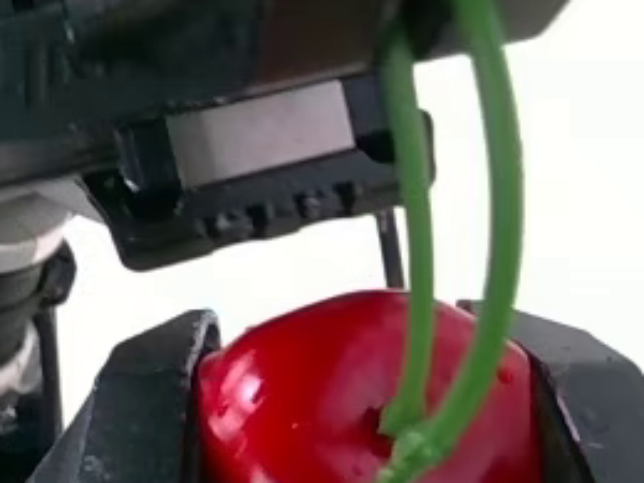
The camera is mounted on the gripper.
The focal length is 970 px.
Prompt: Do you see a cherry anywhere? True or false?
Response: true

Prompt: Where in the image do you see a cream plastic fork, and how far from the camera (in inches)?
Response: There isn't a cream plastic fork in this view.

